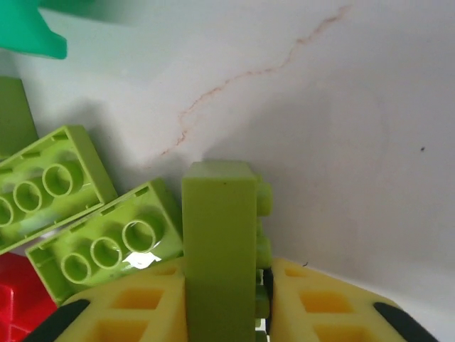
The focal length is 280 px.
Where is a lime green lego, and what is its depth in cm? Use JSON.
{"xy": [54, 182], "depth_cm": 10.8}
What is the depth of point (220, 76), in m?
0.098
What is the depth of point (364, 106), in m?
0.091
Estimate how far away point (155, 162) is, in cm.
10.8
